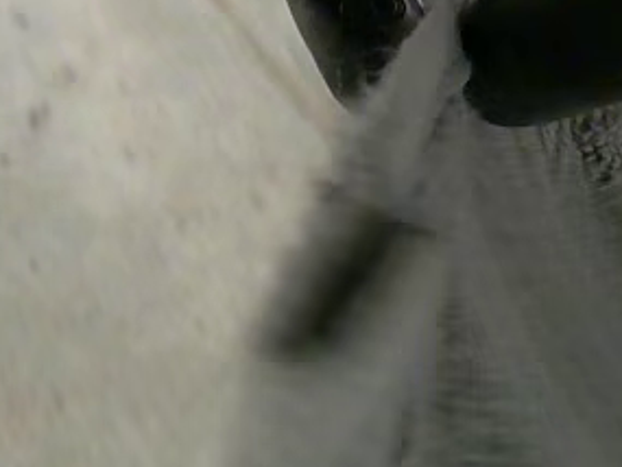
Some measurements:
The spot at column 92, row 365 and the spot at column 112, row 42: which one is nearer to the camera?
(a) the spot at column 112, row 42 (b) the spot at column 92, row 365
b
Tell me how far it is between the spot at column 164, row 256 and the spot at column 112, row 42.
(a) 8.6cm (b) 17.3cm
b
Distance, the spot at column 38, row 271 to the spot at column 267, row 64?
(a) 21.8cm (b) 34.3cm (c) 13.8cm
a
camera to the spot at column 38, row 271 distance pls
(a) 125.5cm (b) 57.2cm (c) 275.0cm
b
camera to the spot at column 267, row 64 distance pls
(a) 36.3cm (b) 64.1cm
b
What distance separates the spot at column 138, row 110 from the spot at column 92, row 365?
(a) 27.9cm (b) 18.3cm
b
